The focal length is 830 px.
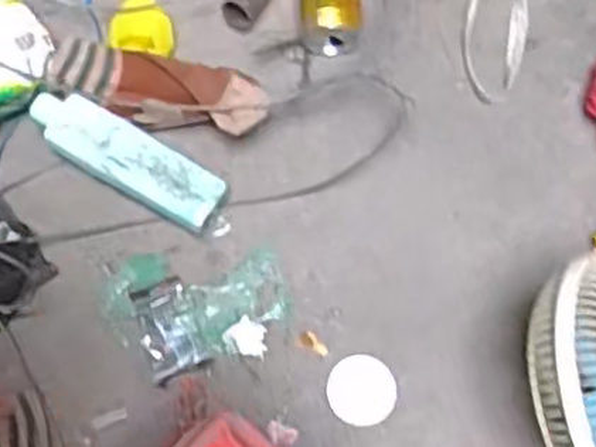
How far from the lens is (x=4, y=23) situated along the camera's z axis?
0.835 m

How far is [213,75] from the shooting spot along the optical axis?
0.837 metres

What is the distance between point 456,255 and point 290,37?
280 millimetres

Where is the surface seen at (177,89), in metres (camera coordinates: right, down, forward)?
(-0.122, -0.136, 0.837)

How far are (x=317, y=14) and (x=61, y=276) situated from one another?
364mm

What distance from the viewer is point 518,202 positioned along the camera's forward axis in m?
0.819

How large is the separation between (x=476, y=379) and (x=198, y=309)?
0.267 m

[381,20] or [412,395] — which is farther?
[381,20]

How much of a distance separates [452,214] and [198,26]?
0.342 metres

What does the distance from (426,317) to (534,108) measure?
24.9 cm

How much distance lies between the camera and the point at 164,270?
809mm

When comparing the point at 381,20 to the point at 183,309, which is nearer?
the point at 183,309

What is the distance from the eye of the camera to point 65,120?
80.8 centimetres

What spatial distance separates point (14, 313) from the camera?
78.9cm

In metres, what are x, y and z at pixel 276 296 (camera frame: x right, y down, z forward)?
(-0.020, 0.070, 0.796)

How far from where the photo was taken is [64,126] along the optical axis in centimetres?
80.4

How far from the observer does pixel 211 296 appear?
0.802m

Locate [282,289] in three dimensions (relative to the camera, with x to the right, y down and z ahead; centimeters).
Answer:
(-1.5, 6.4, 80.0)

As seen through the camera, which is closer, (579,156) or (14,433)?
(14,433)

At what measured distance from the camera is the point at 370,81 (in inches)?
31.95

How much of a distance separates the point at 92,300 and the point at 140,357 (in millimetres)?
76
